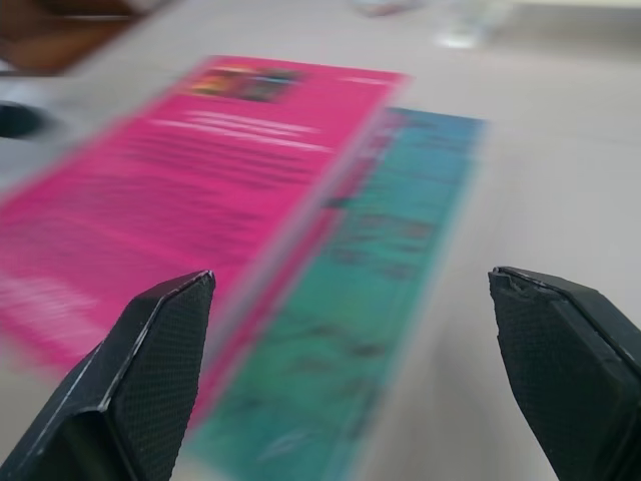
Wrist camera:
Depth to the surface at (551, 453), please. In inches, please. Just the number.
2.8
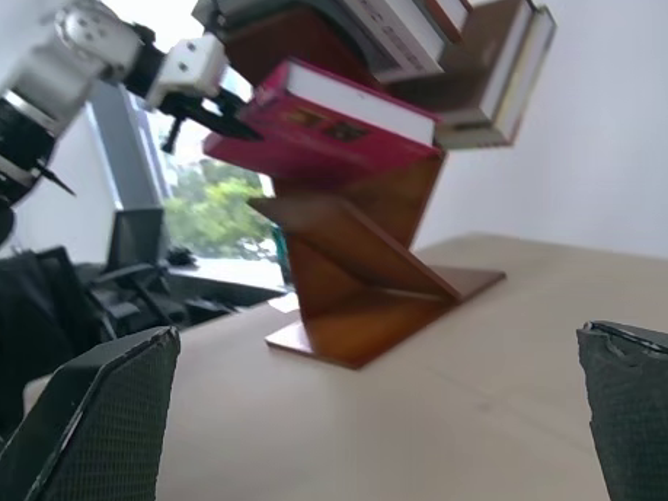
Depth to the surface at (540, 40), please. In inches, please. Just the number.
23.2
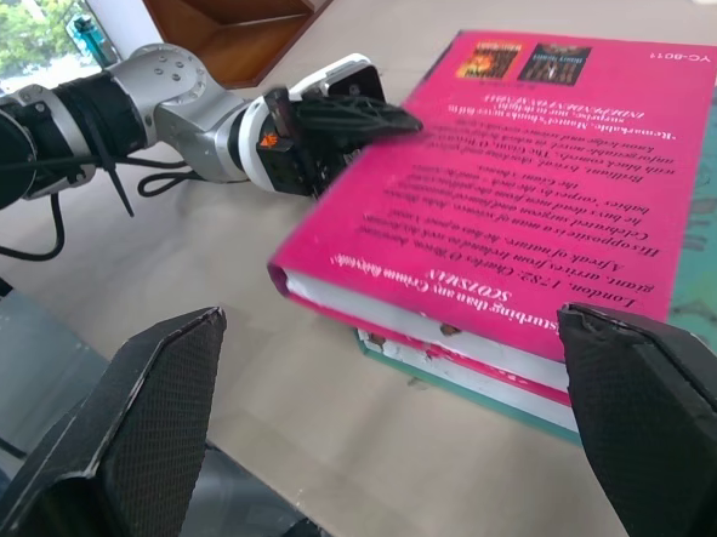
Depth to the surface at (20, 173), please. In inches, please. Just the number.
10.6
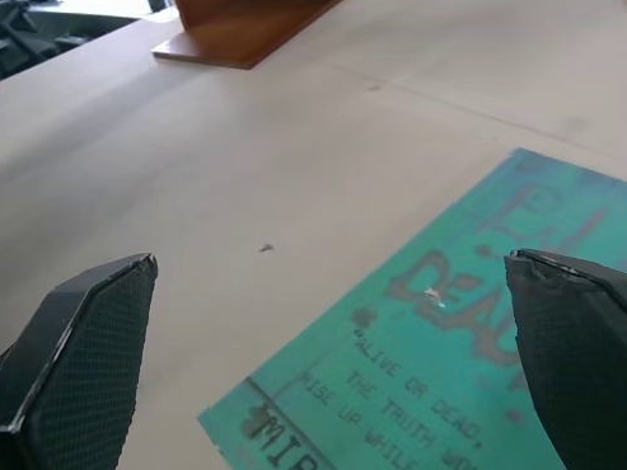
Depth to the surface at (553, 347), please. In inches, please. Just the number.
3.4
